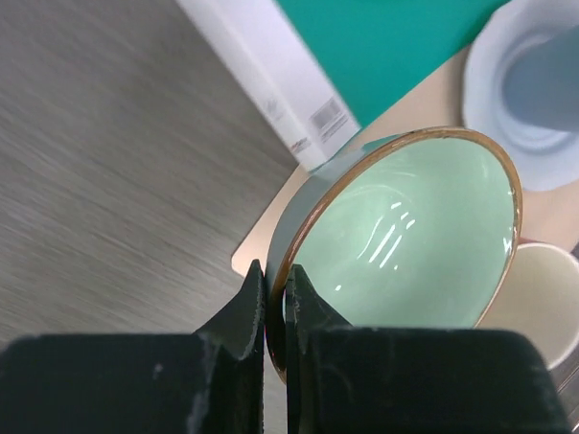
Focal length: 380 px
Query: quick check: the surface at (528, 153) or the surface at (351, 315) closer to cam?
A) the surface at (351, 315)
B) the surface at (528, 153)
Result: A
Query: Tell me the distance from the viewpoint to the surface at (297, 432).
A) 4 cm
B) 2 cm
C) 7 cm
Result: C
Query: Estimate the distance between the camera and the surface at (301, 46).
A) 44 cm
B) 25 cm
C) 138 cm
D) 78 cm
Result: B
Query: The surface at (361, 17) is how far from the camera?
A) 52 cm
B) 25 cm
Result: B
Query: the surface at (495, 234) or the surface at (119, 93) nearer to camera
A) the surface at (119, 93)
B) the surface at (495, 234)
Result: B
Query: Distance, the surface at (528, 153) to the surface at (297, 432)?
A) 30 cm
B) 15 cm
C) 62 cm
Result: A
